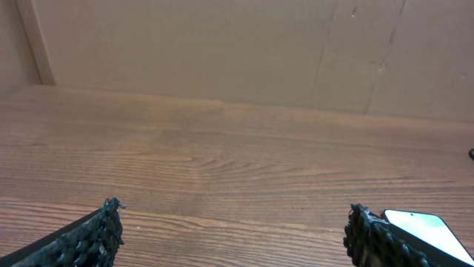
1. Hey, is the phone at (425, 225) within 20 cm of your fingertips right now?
no
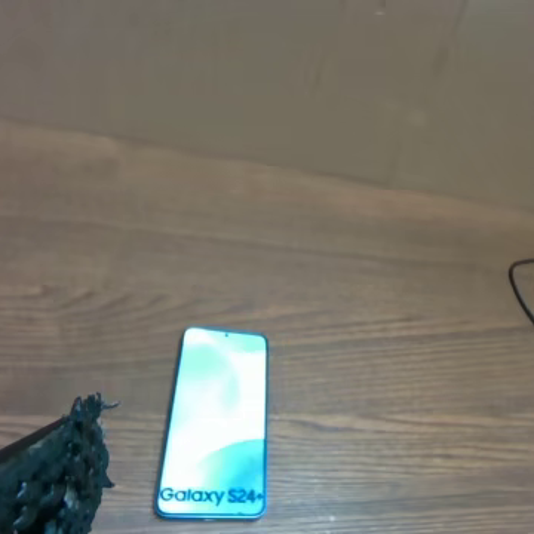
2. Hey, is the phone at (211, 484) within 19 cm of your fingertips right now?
no
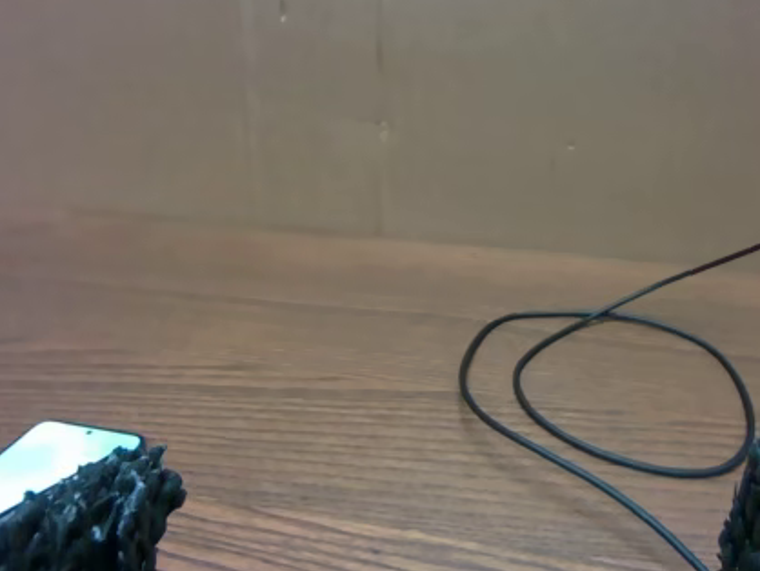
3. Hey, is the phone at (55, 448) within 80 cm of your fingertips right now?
yes
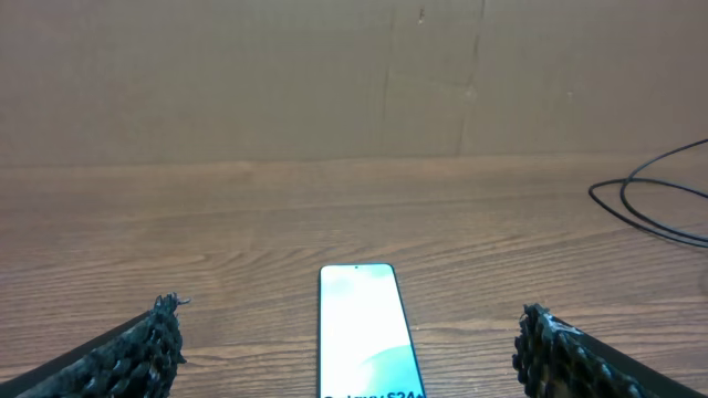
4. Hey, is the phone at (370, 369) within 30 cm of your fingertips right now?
yes
